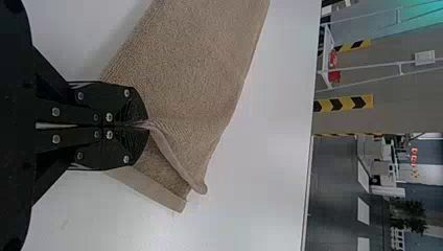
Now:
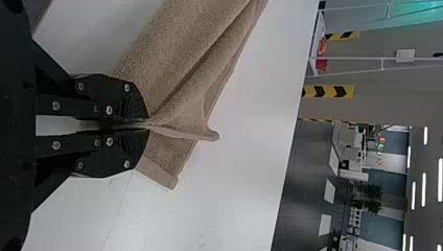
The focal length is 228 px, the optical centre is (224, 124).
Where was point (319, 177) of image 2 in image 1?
[348, 196]
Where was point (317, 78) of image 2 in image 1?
[331, 91]
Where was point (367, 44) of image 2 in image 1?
[380, 51]
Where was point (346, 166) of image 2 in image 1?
[377, 182]
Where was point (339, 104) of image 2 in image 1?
[359, 115]
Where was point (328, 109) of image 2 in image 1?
[348, 122]
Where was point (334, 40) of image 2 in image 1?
[345, 51]
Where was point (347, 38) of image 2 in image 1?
[358, 47]
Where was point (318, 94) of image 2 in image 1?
[335, 107]
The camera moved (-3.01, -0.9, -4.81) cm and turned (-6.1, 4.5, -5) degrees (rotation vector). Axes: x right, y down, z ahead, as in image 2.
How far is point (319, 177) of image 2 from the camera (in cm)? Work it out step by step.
Same point in image 1: (348, 196)
Lens distortion: small
With the camera's turn undone = (348, 196) rotated by (6.1, -4.5, 5) degrees = (317, 177)
Parallax in x = 317 - 319 = -2 px, too small to triangulate
Depth by eye: about 524.7 cm
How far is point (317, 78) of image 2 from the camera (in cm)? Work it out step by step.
Same point in image 1: (331, 91)
Lens distortion: small
With the camera's turn undone = (331, 91) rotated by (6.1, -4.5, 5) degrees = (315, 76)
Parallax in x = 315 - 317 = -2 px, too small to triangulate
Depth by eye: about 229.2 cm
